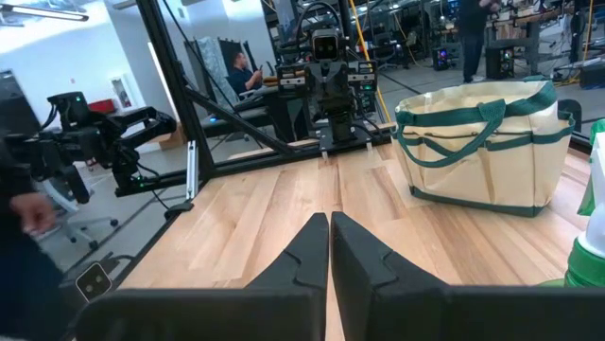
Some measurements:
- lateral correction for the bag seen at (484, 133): Right.
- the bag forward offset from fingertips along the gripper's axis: 24 cm.
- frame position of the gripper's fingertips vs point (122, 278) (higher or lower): Higher.
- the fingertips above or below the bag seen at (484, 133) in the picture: Below.
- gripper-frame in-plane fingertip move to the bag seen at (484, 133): 20 cm right, then 2 cm down.
